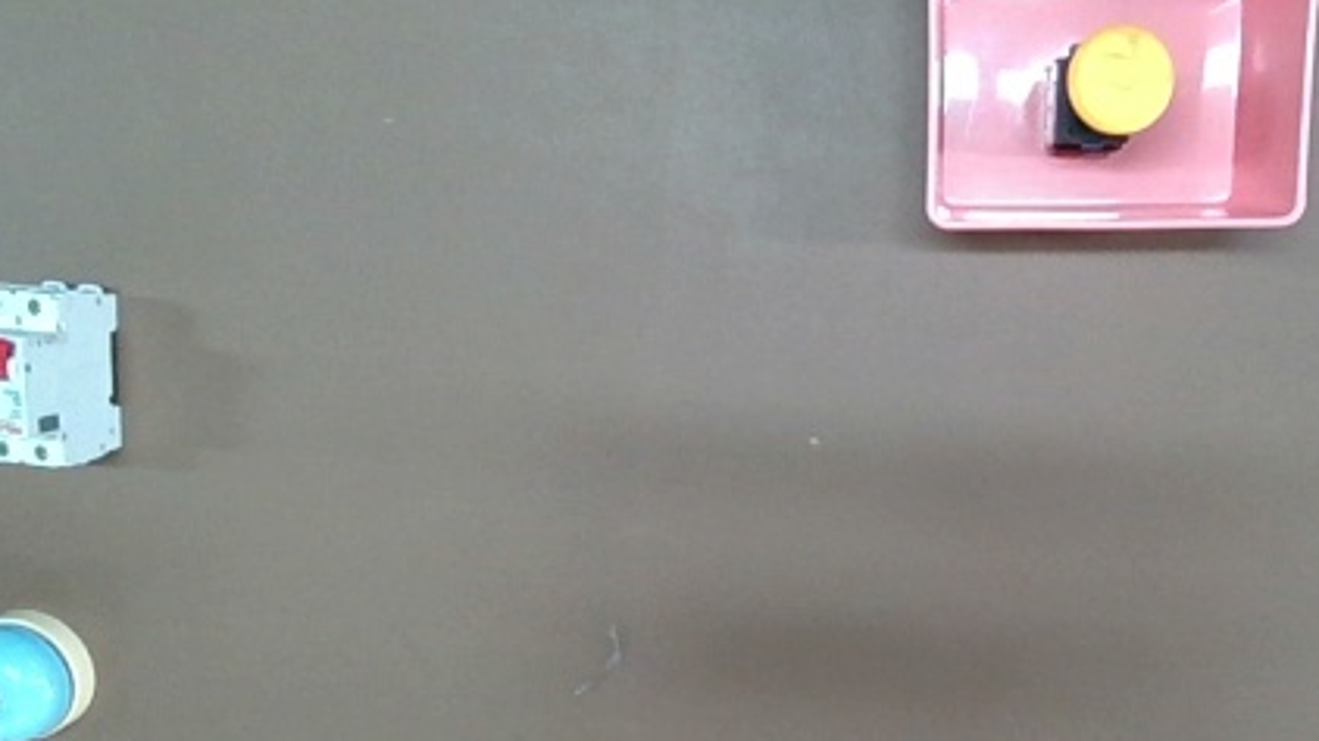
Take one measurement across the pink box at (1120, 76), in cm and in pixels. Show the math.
Actual span ≈ 15.2 cm
Edge pixels: (932, 76), (1311, 76)
Span in pixels = 1311 − 932 = 379 px
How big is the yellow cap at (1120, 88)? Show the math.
Actual span ≈ 3.9 cm
Edge pixels: (1120, 26), (1120, 136)
Span in pixels = 136 − 26 = 110 px
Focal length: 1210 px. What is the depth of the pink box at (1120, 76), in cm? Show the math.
Depth = focal length × actual span ÷ span in pixels = 1210 × 15.2 ÷ 379 = 48.5 cm
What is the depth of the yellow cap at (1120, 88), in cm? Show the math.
Depth = focal length × actual span ÷ span in pixels = 1210 × 3.9 ÷ 110 = 42.9 cm
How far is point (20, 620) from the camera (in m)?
0.589
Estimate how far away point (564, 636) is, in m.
0.585
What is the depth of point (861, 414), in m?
0.555
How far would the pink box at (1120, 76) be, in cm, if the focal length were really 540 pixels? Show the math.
Depth = focal length × actual span ÷ span in pixels = 540 × 15.2 ÷ 379 = 21.7 cm
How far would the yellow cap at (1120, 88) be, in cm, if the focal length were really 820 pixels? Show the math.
Depth = focal length × actual span ÷ span in pixels = 820 × 3.9 ÷ 110 = 29.1 cm
